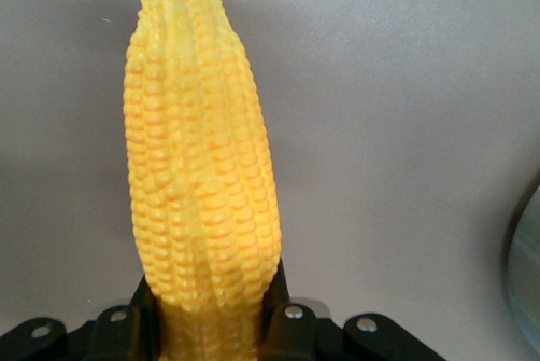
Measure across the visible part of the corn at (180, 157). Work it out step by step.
Actual size ≈ 4.3 cm
Endpoints: (128, 164), (268, 147)
Size in pixels = √((268 − 128)² + (164 − 147)²) = 141 px
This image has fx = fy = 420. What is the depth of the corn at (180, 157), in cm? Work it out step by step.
Depth = focal length × actual size ÷ size in pixels = 420 × 4.3 ÷ 141 = 12.8 cm
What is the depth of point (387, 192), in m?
0.289
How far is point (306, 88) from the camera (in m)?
0.272
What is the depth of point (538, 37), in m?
0.256
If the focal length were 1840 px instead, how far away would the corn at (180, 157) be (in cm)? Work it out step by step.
Depth = focal length × actual size ÷ size in pixels = 1840 × 4.3 ÷ 141 = 56.1 cm
